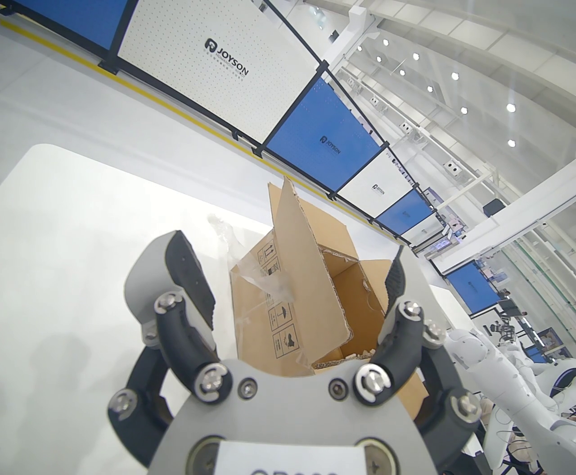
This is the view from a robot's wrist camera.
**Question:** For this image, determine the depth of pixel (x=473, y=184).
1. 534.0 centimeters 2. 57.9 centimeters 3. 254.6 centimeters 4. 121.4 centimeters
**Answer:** 1

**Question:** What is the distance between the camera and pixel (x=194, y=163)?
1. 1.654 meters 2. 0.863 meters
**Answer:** 1

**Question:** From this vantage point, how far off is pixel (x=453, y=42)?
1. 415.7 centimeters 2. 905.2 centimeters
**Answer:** 1

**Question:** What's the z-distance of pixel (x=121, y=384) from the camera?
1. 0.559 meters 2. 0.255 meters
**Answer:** 2

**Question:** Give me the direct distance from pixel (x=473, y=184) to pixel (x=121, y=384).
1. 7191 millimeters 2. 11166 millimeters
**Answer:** 1

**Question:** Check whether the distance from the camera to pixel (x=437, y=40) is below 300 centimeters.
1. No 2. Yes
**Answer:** 1

